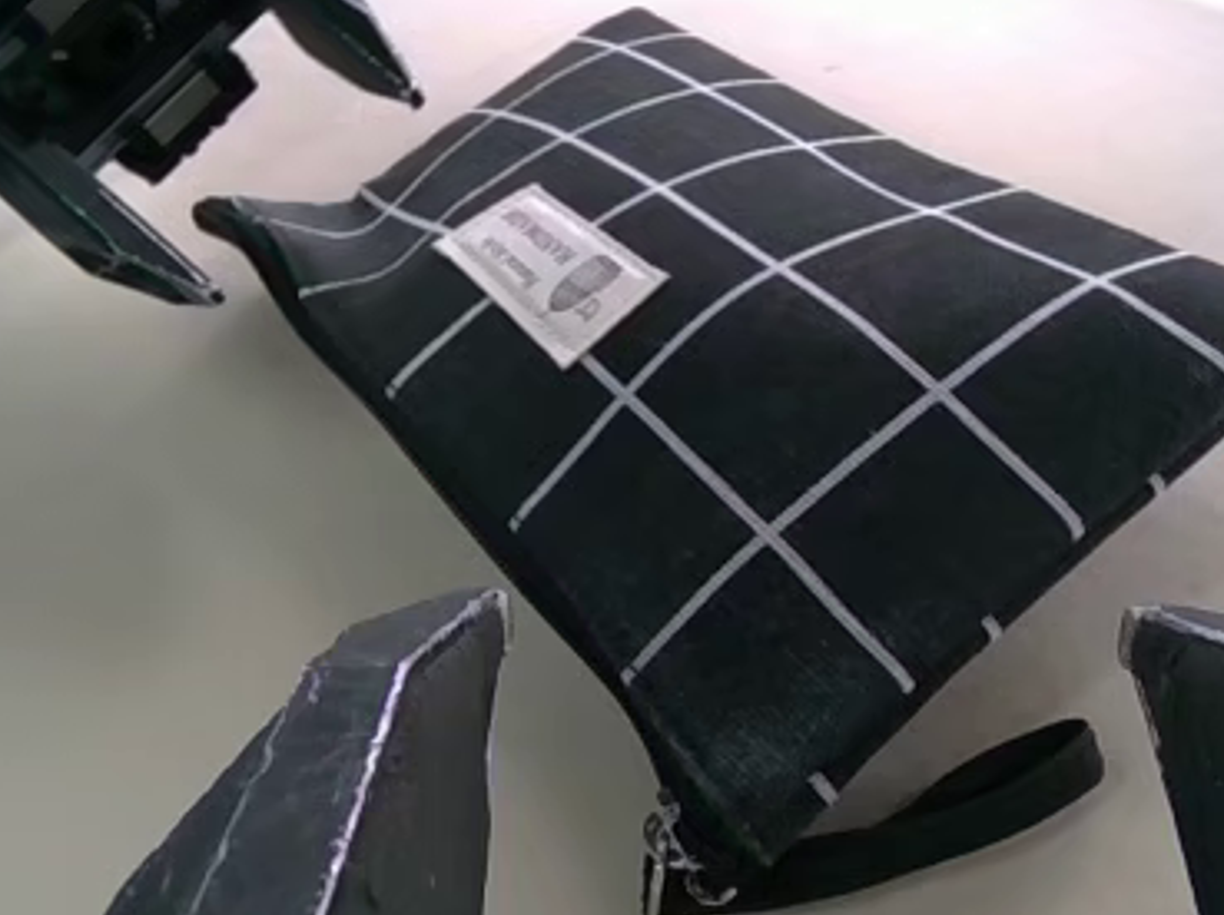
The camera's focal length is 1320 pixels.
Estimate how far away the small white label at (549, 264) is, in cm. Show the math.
True size ≈ 2.4 cm
Opposite edges: (507, 309), (589, 222)
Size in the image = √((589 - 507)² + (309 - 222)²) = 120 px
Depth = focal length · true size / size in the image = 1320 · 2.4 / 120 = 26.4 cm
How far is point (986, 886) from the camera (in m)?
0.191
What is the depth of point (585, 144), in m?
0.282
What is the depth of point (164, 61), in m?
0.287
